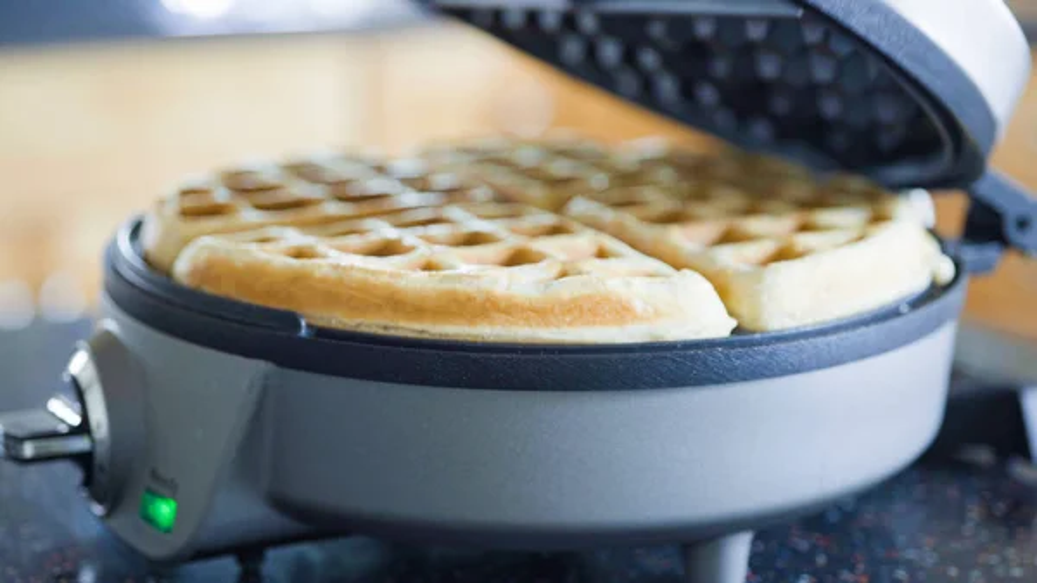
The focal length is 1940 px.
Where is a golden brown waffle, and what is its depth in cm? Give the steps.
Location: (545, 255)
Edge pixels: (144, 234), (953, 269)
Apparent size = sqrt((953 - 144)**2 + (269 - 234)**2) = 810 px
Actual size ~ 22.1 cm
Distance from the camera = focal length * actual size / apparent size = 1940 * 22.1 / 810 = 52.9 cm
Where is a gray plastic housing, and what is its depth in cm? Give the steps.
Location: (505, 454)
Edge pixels: (125, 474), (934, 433)
Apparent size = sqrt((934 - 125)**2 + (474 - 433)**2) = 810 px
Actual size ~ 19.4 cm
Distance from the camera = focal length * actual size / apparent size = 1940 * 19.4 / 810 = 46.5 cm
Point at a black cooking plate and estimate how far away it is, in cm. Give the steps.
Location: (507, 357)
Edge pixels: (113, 301), (956, 315)
Apparent size = sqrt((956 - 113)**2 + (315 - 301)**2) = 843 px
Actual size ~ 20.0 cm
Distance from the camera = focal length * actual size / apparent size = 1940 * 20.0 / 843 = 46.0 cm
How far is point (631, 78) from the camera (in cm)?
66.8
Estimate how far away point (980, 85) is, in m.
0.493
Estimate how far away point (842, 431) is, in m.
0.479
